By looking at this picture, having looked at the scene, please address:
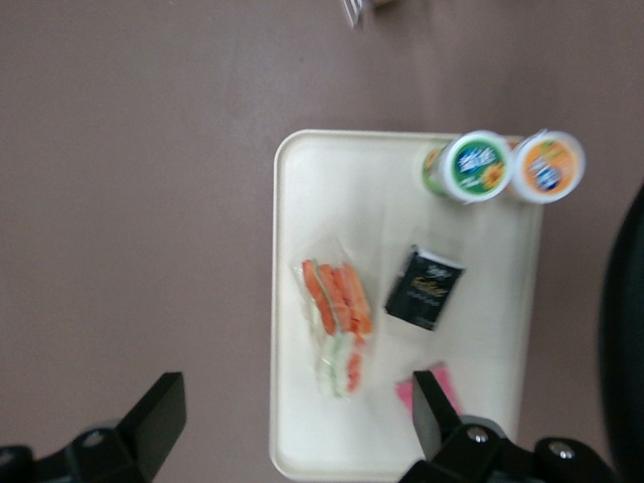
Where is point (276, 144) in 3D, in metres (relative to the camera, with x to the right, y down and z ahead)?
(-0.049, -0.096, 0.381)

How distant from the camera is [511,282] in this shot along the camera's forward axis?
40.2 cm

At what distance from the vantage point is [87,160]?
382 millimetres

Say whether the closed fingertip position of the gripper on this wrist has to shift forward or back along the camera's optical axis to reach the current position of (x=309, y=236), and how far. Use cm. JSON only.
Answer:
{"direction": "forward", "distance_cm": 23.8}

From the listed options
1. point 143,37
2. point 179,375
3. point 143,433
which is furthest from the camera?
point 143,37

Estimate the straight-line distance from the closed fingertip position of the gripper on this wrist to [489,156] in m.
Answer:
0.234

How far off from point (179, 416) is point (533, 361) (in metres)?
0.403

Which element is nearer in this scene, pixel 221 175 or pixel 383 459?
pixel 221 175

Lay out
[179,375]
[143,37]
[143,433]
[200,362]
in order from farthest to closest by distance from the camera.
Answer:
[200,362] > [143,37] > [179,375] > [143,433]

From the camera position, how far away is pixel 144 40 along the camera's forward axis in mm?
365

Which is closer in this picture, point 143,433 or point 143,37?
point 143,433

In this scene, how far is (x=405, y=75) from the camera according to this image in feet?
1.219

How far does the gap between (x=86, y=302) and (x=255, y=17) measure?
13.17 inches

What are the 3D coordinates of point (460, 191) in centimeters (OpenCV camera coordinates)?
(10.5, -4.0, 30.5)

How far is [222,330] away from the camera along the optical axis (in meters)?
0.411

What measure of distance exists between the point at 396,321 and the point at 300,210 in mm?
154

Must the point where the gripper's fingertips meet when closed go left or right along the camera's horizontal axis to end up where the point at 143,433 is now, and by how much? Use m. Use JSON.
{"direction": "left", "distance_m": 0.041}

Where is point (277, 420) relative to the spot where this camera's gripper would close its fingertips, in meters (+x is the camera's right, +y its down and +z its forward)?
(-0.044, 0.143, 0.271)

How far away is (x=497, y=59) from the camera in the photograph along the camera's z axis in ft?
1.214

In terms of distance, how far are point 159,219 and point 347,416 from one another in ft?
0.951

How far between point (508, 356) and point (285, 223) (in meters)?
0.278

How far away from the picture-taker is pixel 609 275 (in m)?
0.224

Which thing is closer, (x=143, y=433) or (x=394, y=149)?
(x=143, y=433)

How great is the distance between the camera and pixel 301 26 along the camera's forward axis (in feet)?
1.194

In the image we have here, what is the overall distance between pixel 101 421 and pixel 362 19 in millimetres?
502

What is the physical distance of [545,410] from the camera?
1.405 ft

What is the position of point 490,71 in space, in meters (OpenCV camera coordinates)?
(0.159, -0.165, 0.372)
